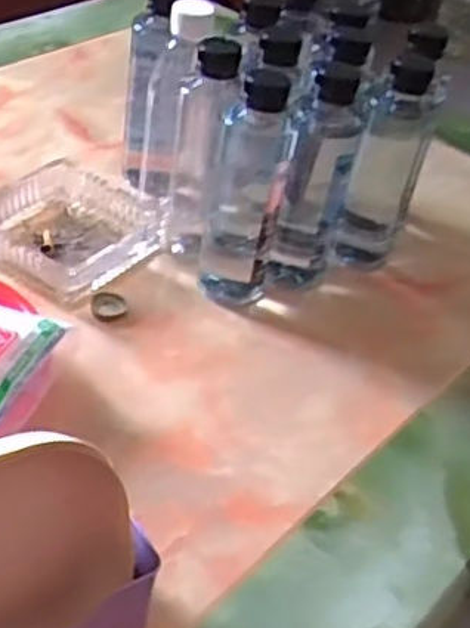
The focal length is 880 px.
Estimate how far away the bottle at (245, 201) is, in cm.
65.5
